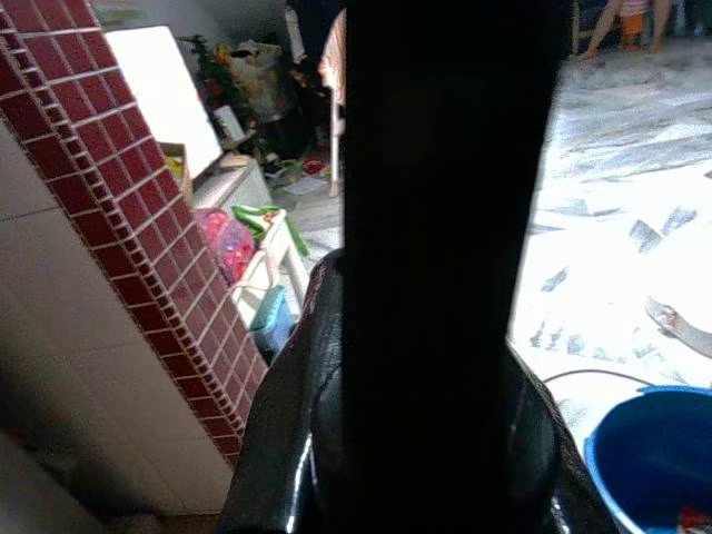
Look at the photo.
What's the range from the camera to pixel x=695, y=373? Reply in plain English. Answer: Along the camera's viewing axis, pixel x=695, y=373 is 96.2 cm out.
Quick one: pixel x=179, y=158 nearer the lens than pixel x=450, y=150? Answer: No.
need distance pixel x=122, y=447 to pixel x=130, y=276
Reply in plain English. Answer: The Euclidean distance from pixel x=122, y=447 to pixel x=130, y=276 measures 45.3 cm.
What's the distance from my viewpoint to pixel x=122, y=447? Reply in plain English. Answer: Measured from the camera, pixel x=122, y=447 is 89.9 cm away.
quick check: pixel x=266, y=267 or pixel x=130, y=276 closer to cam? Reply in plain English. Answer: Measured from the camera, the closer of pixel x=266, y=267 and pixel x=130, y=276 is pixel x=130, y=276.
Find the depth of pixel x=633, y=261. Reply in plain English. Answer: The depth of pixel x=633, y=261 is 130.5 cm.
